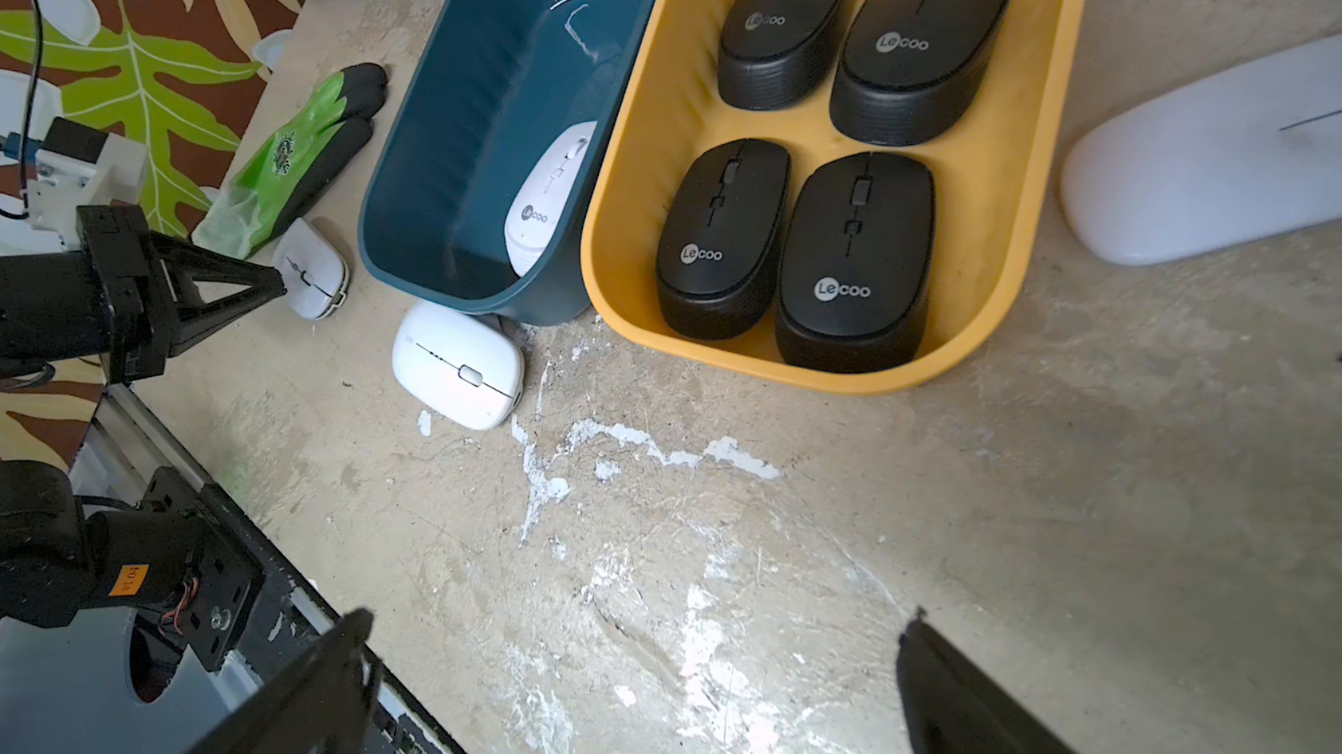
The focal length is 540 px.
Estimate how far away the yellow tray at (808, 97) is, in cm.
21.1
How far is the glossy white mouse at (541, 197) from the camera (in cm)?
31.5
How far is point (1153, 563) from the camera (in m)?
0.176
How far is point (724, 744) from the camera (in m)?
0.223
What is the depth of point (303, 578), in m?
0.375
